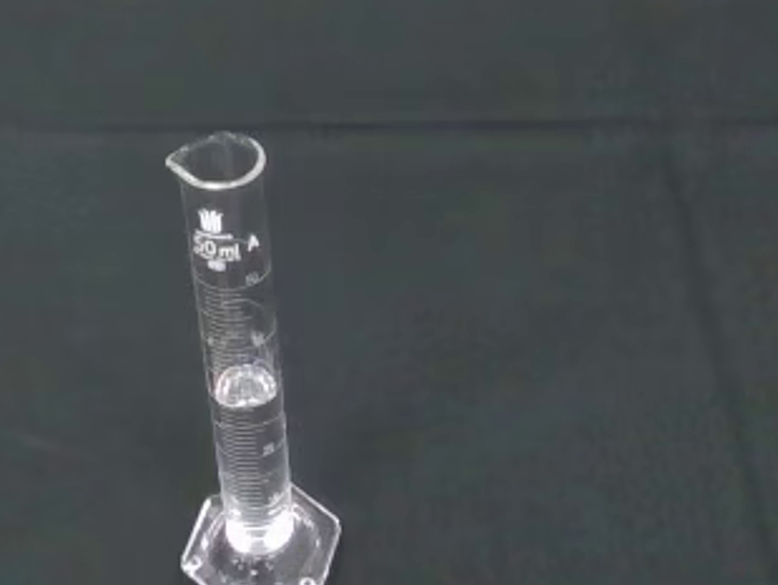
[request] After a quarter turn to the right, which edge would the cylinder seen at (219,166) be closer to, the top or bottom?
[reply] Top
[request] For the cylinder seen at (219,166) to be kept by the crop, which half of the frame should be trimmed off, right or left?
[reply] Right
